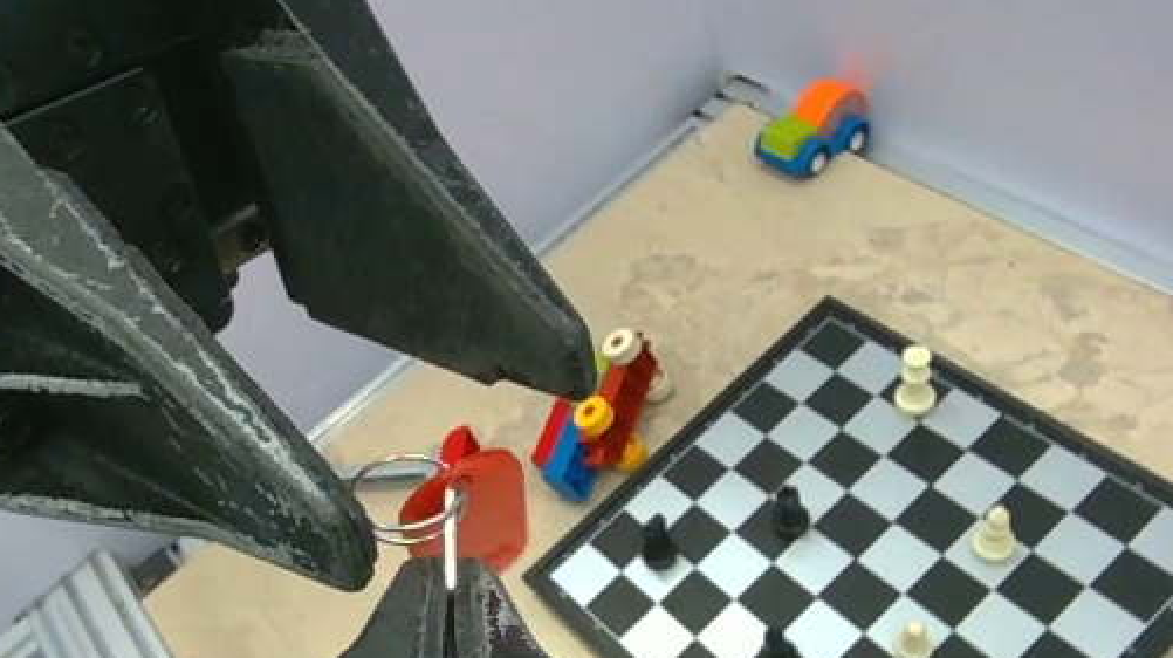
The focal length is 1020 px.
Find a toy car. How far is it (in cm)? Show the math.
Location: (825, 129)
Edge pixels: (778, 169), (862, 94)
Size in pixels = sqrt((862 - 778)^2 + (169 - 94)^2) = 113 px
Real size: about 9.4 cm
Distance = focal length * real size / size in pixels = 1020 * 9.4 / 113 = 84.8 cm
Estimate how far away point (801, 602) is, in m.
0.643
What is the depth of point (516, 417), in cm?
83.0
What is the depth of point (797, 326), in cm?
76.3
